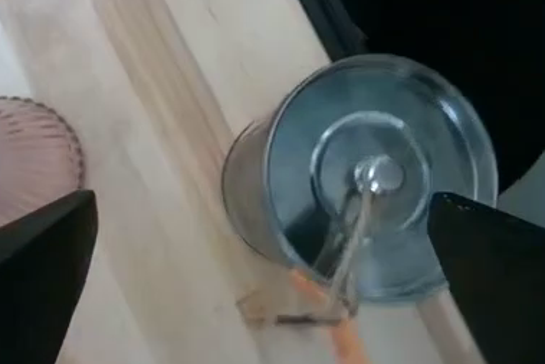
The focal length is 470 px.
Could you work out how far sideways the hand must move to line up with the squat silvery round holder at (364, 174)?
The left-right offset of the squat silvery round holder at (364, 174) with respect to the end effector is 3.1 cm to the right.
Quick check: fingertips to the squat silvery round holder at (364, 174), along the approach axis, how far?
The along-axis distance from the fingertips to the squat silvery round holder at (364, 174) works out to 2.9 cm.
